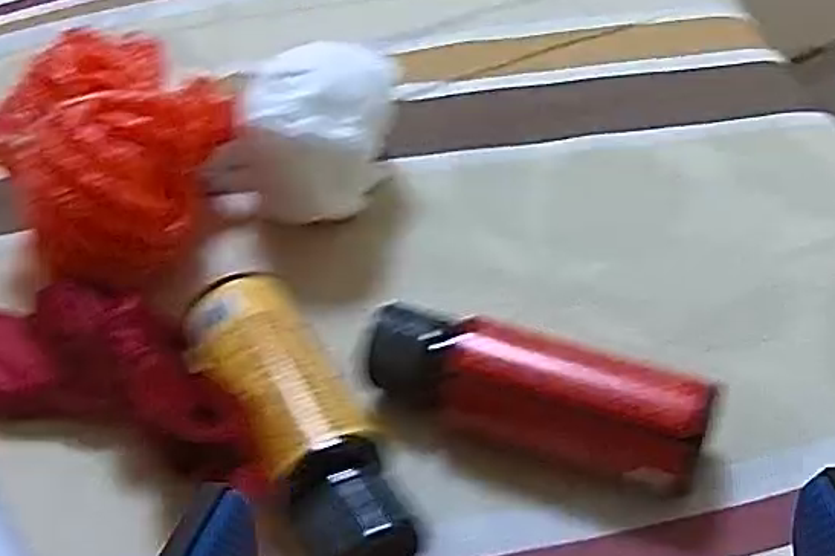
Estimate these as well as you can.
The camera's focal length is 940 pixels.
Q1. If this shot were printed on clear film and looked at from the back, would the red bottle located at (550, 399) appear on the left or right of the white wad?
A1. Left.

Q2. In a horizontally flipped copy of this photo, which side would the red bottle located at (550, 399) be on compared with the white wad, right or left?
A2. Left.

